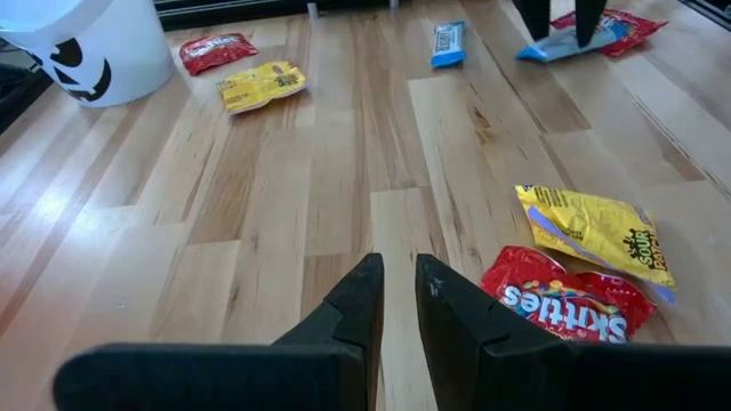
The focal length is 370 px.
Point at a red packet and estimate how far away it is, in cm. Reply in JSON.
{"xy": [641, 26], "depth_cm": 36.3}
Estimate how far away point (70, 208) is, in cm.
28.4
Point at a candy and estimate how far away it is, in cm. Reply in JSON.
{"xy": [587, 306], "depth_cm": 17.6}
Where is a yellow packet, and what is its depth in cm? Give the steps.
Pixel: (275, 80)
Edge pixels: (223, 99), (300, 72)
Apparent span = sqrt((300 - 223)^2 + (99 - 72)^2) = 82 px
Real span ≈ 8.2 cm
Depth = focal length * real span / apparent span = 370 * 8.2 / 82 = 37.0 cm
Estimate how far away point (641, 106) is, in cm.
29.5
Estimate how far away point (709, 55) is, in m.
0.332
